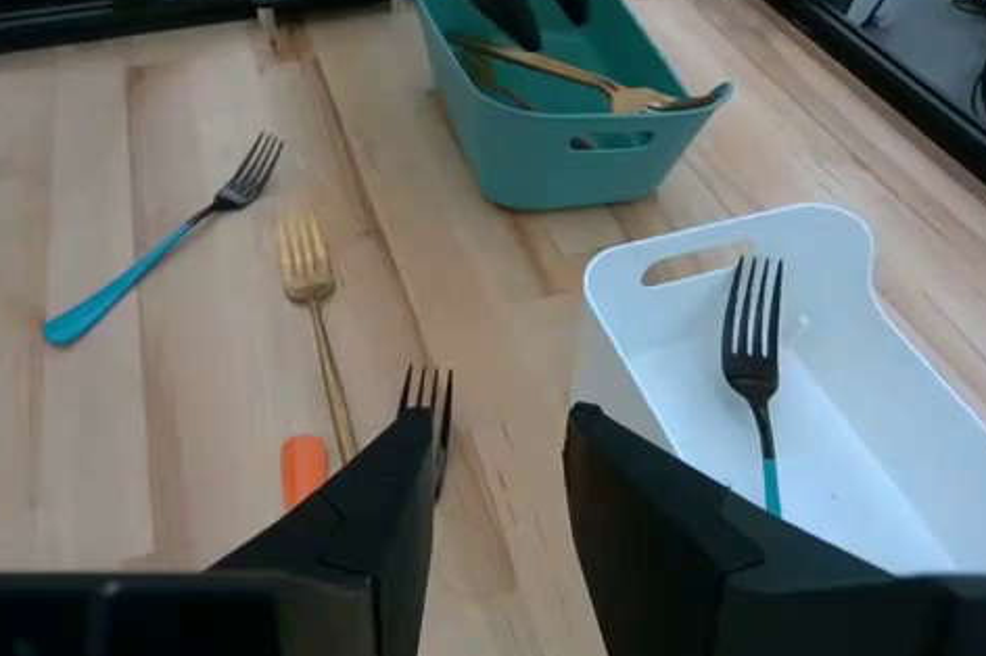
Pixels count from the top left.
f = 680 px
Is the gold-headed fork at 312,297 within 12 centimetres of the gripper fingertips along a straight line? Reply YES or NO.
NO
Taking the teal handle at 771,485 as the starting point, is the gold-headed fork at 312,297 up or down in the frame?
up
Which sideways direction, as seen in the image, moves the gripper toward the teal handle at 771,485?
right
